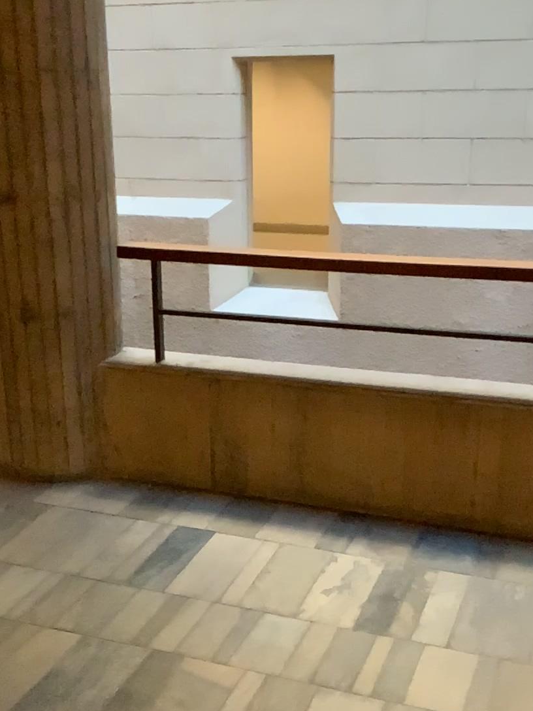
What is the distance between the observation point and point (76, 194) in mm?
3795

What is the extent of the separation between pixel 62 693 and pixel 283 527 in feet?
3.91

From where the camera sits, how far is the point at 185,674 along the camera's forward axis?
109 inches

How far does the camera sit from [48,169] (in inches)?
147

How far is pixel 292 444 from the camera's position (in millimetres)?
3806

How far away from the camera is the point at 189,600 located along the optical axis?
3.16m

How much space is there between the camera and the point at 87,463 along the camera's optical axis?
4075mm

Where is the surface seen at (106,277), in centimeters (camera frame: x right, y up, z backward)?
(-61, 30, -394)

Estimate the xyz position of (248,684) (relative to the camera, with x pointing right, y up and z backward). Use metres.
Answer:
(-0.05, -0.88, -2.73)

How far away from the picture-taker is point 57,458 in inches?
159

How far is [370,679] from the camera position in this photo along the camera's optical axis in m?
2.76

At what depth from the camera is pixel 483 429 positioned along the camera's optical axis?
3.57 meters

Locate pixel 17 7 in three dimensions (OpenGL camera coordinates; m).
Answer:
(-0.85, 1.18, -3.57)
